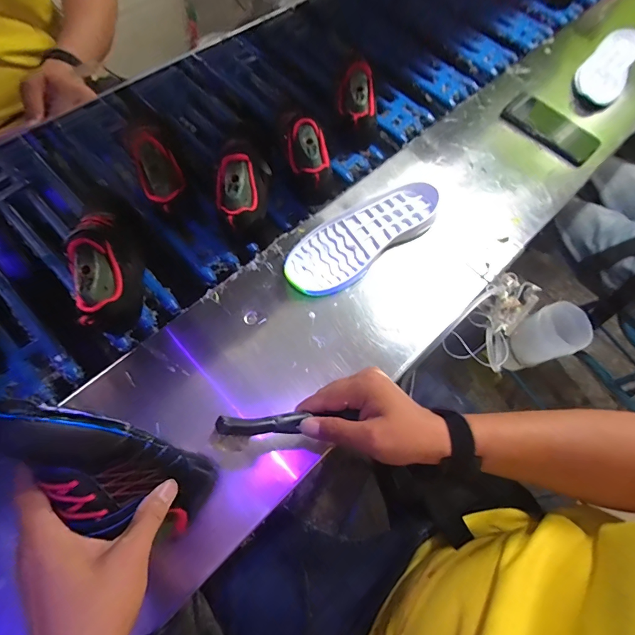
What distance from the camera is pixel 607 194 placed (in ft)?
2.73

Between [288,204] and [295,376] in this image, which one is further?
[288,204]

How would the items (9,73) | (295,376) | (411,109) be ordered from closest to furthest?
(295,376)
(9,73)
(411,109)

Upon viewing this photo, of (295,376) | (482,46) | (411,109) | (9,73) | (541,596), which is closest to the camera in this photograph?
(541,596)

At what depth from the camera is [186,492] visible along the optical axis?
0.34 meters

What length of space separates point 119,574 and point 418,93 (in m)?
0.83

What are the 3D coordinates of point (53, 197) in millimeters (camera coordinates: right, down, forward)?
(-386, -174, 562)

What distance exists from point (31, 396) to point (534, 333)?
651 mm

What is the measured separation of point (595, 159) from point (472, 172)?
265mm

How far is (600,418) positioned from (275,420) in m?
0.29

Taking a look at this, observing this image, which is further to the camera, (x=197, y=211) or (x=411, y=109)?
(x=411, y=109)

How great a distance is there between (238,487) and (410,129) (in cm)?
62.2

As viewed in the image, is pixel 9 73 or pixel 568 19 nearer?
pixel 9 73

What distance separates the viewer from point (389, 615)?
1.334 ft

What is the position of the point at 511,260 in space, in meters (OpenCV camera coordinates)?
(0.272, -0.080, 0.539)

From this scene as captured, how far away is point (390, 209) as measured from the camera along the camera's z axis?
54.8 cm

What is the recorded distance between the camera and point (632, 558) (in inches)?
9.61

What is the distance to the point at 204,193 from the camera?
0.61m

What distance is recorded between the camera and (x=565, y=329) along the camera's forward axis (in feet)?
1.74

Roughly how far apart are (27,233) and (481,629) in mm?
686

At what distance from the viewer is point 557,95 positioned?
70.8 centimetres

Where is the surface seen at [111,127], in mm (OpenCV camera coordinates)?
(-331, -305, 618)

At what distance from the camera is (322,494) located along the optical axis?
1022 millimetres
